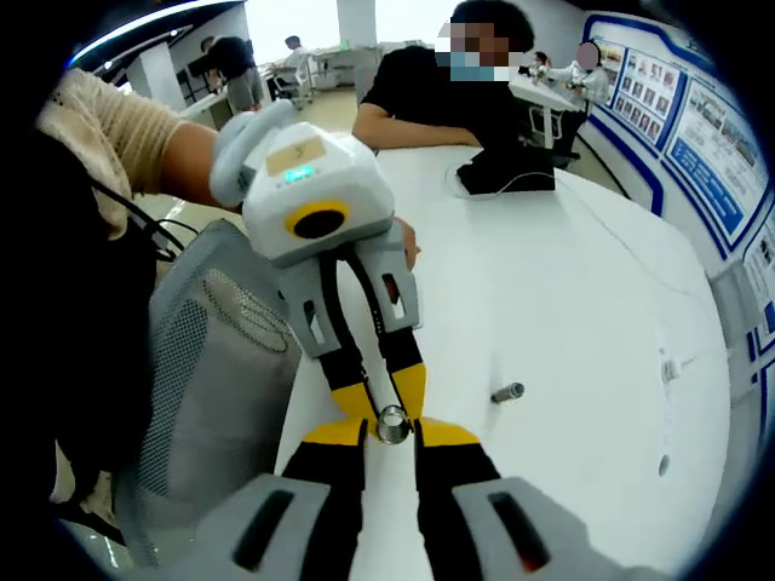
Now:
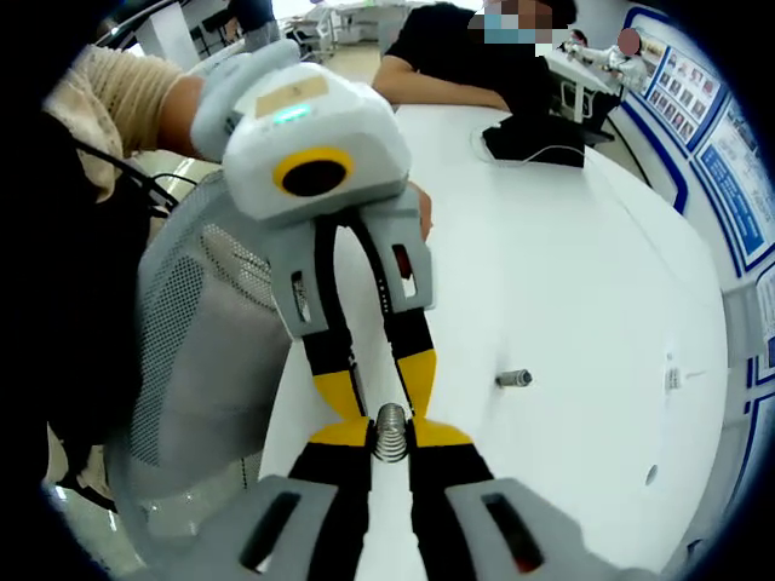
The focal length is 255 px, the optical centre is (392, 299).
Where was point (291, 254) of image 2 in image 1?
[301, 286]
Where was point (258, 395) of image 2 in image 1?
[263, 431]
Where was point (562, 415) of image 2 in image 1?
[559, 421]
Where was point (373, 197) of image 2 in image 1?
[365, 234]
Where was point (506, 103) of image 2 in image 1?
[477, 139]
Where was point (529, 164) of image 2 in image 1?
[503, 194]
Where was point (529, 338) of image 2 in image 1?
[517, 354]
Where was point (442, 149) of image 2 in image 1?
[421, 190]
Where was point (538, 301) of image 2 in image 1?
[522, 320]
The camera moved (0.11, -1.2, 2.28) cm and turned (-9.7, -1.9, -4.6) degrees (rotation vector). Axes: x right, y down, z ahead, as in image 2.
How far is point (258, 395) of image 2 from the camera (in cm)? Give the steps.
Match in image 1: (263, 431)
Lens distortion: too large to triangulate
Depth ≈ 28.5 cm
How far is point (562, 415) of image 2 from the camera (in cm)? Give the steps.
Match in image 1: (559, 421)
Lens distortion: too large to triangulate
Depth ≈ 22.2 cm
